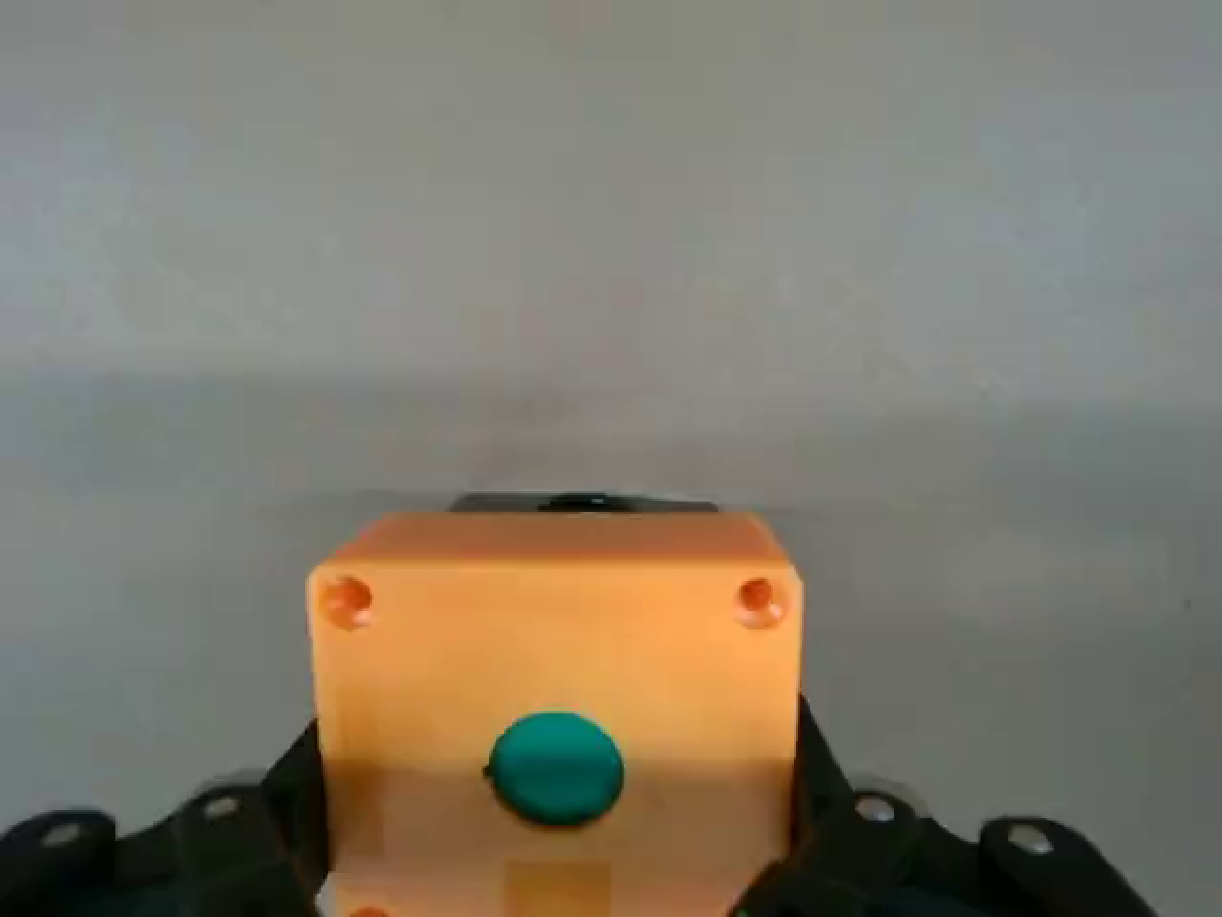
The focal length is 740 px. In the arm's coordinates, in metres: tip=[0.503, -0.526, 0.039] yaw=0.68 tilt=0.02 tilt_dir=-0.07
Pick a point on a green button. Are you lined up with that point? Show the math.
Green button: at (556, 770)
Spot straight below the gripper: (575, 709)
Error right in the picture ≈ 0.000 m
Error up in the picture ≈ 0.008 m (as if seen from straight overhead; perspective puts the point's pixel below the landing spot)
Picture right, in the arm's axes = (cos(yaw), sin(yaw)) = (cos(0.68), sin(0.68)) = (0.778, 0.629)
Picture up, in the arm's axes = (-sin(yaw), cos(yaw)) = (-0.629, 0.778)
Move = error right × picture right + error up × picture up = 0.000 × (0.778, 0.629) + 0.008 × (-0.629, 0.778) = (-0.005, 0.006) m
New position = tip + move = (0.503, -0.526) + (-0.005, 0.006) = (0.498, -0.520) m
Distance to move = √((-0.005)² + 0.006²) = 0.008 m
Lined up (within 0.02 m)? 0.008 < 0.02, so yes
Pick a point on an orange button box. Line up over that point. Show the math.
Orange button box: at (556, 669)
Spot straight below the gripper: (575, 709)
Error right in the picture ≈ 0.000 m
Error up in the picture ≈ 0.024 m
Picture right, in the arm's axes = (cos(yaw), sin(yaw)) = (cos(0.68), sin(0.68)) = (0.778, 0.629)
Picture up, in the arm's axes = (-sin(yaw), cos(yaw)) = (-0.629, 0.778)
Move = error right × picture right + error up × picture up = 0.000 × (0.778, 0.629) + 0.024 × (-0.629, 0.778) = (-0.015, 0.019) m
New position = tip + move = (0.503, -0.526) + (-0.015, 0.019) = (0.488, -0.507) m
Distance to move = √((-0.015)² + 0.019²) = 0.024 m
Lined up already (within 0.02 m)? 0.024 ≥ 0.02, so no
